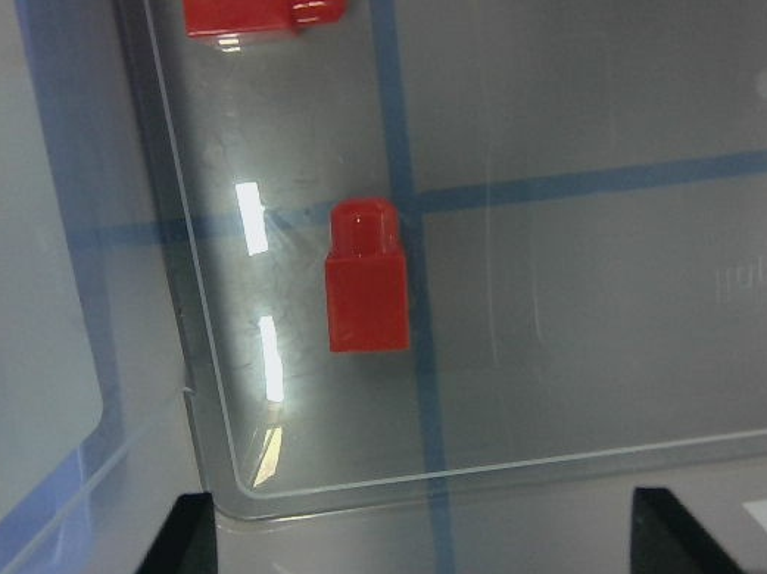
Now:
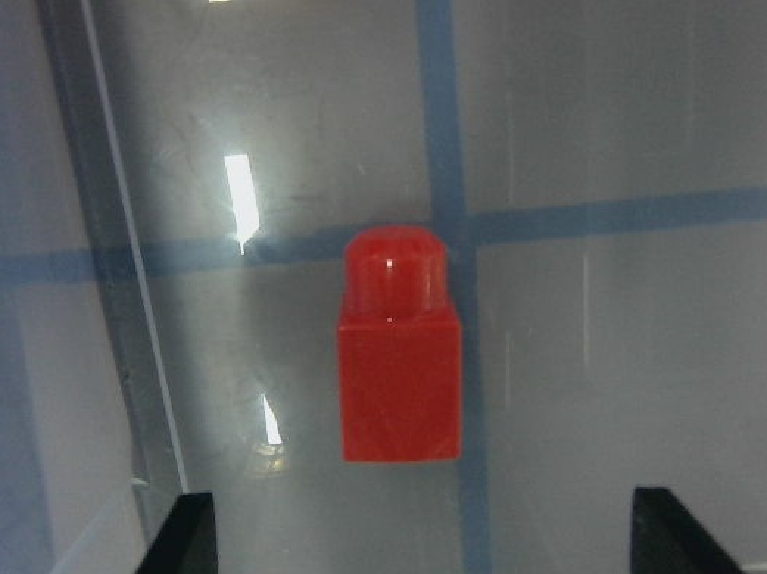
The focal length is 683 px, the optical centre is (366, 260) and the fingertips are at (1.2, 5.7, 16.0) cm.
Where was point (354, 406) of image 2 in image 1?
[336, 314]
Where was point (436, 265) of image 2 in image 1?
[389, 219]
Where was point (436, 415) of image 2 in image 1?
[391, 319]
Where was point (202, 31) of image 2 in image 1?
[234, 72]
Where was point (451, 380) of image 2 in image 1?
[400, 294]
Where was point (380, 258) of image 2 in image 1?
[351, 215]
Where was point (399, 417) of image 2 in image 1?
[367, 320]
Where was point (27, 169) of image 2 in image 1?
[118, 166]
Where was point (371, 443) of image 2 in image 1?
[349, 337]
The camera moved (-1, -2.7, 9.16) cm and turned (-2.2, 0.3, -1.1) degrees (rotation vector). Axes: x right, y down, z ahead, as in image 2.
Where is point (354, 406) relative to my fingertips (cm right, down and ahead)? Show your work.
Match in image 1: (336, 314)
Lens distortion: small
With the camera's turn undone = (336, 314) rotated by (2.2, -0.3, 1.1) degrees = (332, 287)
Shift in y = 287 - 406 = -119 px
Pixels from centre = 287 - 260 = 27 px
Depth = (focal length · move down - pixels from centre · move ahead) / shift = (683 · (-2.7) - 27 · 9.16) / (-119) = (-1844.1 - 247.32) / (-119) = -2091.42 / (-119) = 17.6 cm
Right of the camera = (x - centre x) · depth / focal length = (354 - 366) · 17.6 / 683 = -0.3 cm
Down from the camera = (y - centre y) · depth / focal length = (406 - 260) · 17.6 / 683 = 3.8 cm
From the fingertips = (right, down, depth) - fingertips = (-0.3, 3.8, 17.6) - (1.2, 5.7, 16.0) = (-1.5, -1.9, 1.6) cm
Between the fingers? no
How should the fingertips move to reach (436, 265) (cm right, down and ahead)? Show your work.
Match in image 1: (389, 219)
Lens distortion: small
With the camera's turn undone = (389, 219) rotated by (2.2, -0.3, 1.1) degrees = (387, 193)
Shift in y = 193 - 265 = -72 px
Pixels from centre = 193 - 260 = -67 px
Depth = (focal length · move down - pixels from centre · move ahead) / shift = (683 · (-2.7) - (-67) · 9.16) / (-72) = (-1844.1 - (-613.72)) / (-72) = -1230.38 / (-72) = 17.1 cm
Right of the camera = (x - centre x) · depth / focal length = (436 - 366) · 17.1 / 683 = 1.8 cm
Down from the camera = (y - centre y) · depth / focal length = (265 - 260) · 17.1 / 683 = 0.1 cm
From the fingertips = (right, down, depth) - fingertips = (1.8, 0.1, 17.1) - (1.2, 5.7, 16.0) = (0.6, -5.6, 1.1) cm
Between the fingers? no
